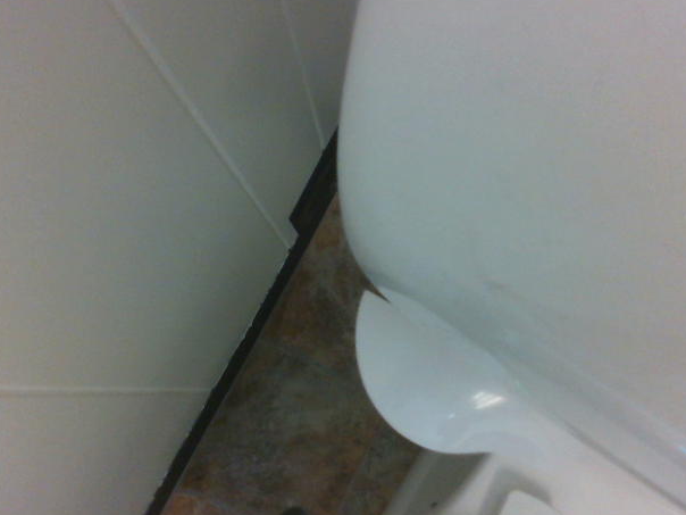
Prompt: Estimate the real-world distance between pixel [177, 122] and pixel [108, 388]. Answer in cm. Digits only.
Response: 18.4

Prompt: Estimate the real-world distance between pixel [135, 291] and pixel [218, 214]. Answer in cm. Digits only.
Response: 8.7

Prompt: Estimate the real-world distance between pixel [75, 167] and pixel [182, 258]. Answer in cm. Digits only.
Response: 15.2

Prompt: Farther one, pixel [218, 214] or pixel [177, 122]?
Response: pixel [218, 214]

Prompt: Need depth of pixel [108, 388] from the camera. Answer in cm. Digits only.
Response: 44.6

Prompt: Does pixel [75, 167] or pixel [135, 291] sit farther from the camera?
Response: pixel [135, 291]

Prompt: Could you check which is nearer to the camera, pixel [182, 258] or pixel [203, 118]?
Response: pixel [203, 118]

